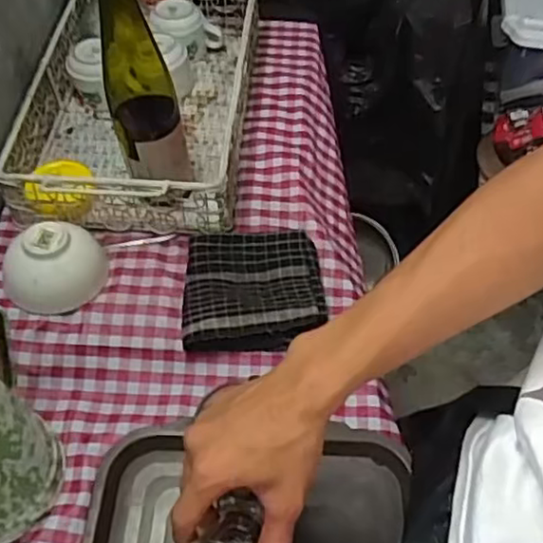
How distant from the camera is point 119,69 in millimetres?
804

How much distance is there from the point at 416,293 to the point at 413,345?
0.032 metres

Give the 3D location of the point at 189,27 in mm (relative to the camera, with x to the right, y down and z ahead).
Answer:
(-111, -332, 910)

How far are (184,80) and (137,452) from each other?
20.59 inches

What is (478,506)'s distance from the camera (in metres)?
0.411

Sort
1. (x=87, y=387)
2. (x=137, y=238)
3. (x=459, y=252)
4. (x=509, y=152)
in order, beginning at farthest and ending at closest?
(x=509, y=152) → (x=137, y=238) → (x=87, y=387) → (x=459, y=252)

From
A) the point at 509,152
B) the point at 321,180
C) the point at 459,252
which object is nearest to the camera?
the point at 459,252

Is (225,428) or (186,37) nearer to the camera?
(225,428)

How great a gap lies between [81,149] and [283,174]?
258mm

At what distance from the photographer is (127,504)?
0.614 m

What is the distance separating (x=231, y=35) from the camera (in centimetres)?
97.9

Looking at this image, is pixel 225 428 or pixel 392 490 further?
pixel 392 490

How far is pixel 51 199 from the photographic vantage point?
729 millimetres

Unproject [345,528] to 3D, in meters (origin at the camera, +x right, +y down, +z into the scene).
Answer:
(0.069, 0.239, 0.616)

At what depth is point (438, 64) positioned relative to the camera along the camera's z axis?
1.067 m

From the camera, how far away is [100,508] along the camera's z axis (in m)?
0.606

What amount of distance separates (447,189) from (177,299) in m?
0.698

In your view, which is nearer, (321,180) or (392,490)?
(392,490)

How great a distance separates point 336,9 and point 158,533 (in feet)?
2.690

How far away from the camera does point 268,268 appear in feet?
2.383

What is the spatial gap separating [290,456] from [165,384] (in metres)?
0.319

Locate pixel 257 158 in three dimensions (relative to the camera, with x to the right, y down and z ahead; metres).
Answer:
(-0.017, -0.143, 0.843)

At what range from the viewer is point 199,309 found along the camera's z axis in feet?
2.280
